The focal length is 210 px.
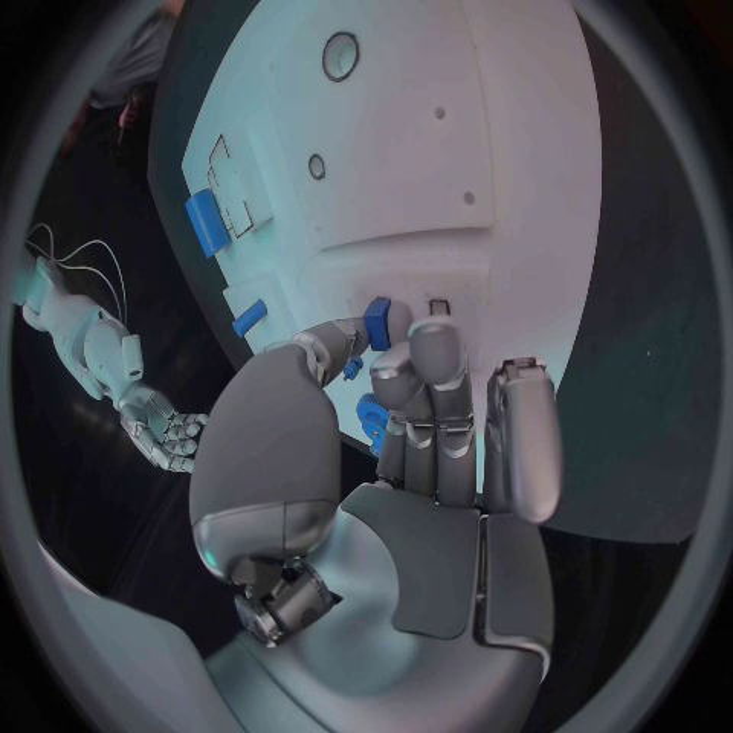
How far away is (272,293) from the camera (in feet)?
0.59

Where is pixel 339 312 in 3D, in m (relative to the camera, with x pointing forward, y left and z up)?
(0.152, 0.022, 0.033)

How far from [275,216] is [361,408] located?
0.16 metres

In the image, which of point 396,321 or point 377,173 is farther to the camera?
point 396,321

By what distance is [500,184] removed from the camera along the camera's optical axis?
0.06 metres

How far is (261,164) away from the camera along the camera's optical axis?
0.12m

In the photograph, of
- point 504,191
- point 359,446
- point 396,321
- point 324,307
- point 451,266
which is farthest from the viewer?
point 359,446

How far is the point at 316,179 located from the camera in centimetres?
9.7

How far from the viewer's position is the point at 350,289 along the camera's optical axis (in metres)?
0.13

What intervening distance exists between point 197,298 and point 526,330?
23.53 inches

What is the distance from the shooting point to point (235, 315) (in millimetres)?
256

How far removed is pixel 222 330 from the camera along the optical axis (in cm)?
40.0

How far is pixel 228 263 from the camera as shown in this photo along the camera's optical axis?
21.8cm

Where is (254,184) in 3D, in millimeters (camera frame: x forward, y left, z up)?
(120, 86, 110)

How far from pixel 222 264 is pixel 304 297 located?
0.533ft

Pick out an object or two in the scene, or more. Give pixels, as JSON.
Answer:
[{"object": "board", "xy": [460, 139]}]

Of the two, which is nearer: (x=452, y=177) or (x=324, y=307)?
(x=452, y=177)

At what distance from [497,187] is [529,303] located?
4.6 cm
